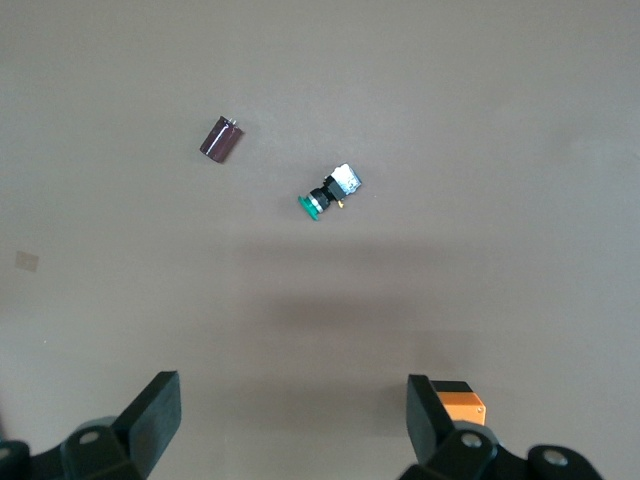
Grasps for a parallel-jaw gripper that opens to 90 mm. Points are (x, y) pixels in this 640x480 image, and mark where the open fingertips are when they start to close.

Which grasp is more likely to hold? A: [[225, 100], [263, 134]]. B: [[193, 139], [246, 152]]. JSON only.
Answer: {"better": "B", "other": "misses"}

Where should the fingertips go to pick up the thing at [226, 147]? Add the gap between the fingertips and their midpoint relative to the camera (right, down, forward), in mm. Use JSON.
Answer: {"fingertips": [[205, 129], [239, 152]], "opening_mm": 52, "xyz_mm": [-127, -129, 494]}

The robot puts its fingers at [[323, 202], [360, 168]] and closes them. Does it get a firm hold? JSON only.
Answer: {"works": false, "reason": "finger_hits_object"}

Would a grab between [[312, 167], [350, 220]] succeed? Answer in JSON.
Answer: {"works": true}

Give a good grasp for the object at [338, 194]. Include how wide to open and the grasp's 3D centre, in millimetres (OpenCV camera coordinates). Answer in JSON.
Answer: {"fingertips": [[317, 174], [345, 213]], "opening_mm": 62, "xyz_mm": [12, -62, 504]}

